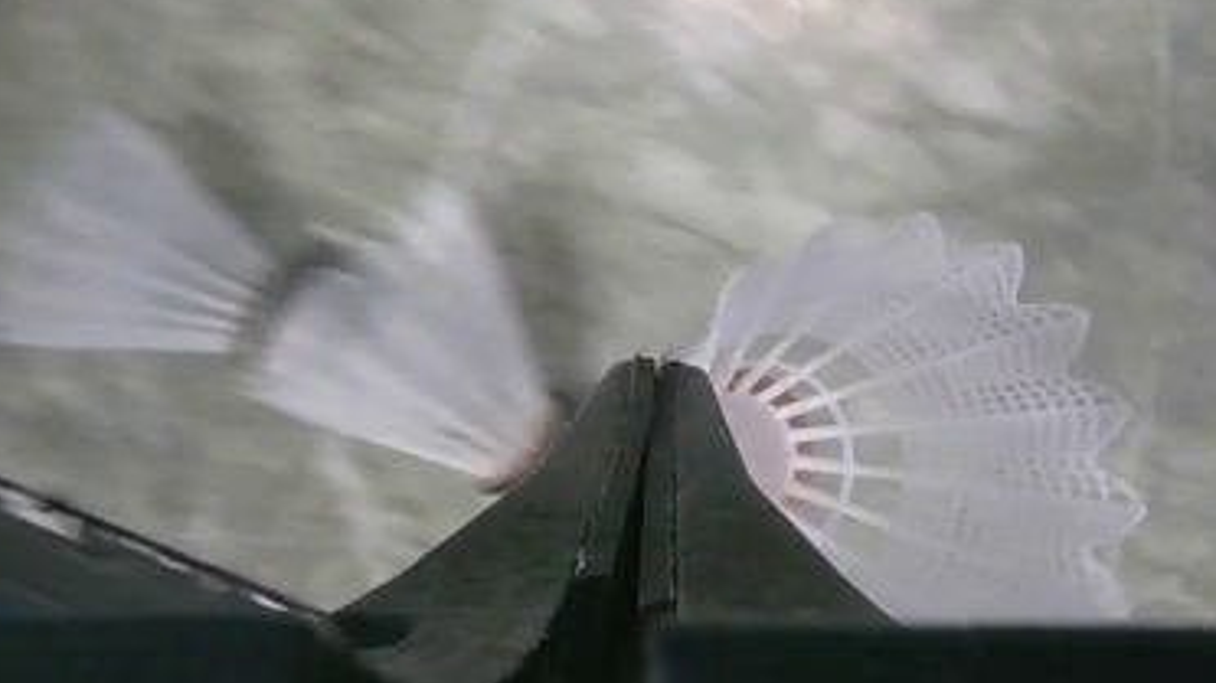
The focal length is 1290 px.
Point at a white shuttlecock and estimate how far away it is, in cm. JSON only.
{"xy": [125, 256], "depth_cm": 30.1}
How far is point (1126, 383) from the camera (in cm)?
25.8
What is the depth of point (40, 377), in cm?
39.6
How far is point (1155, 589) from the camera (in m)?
0.275
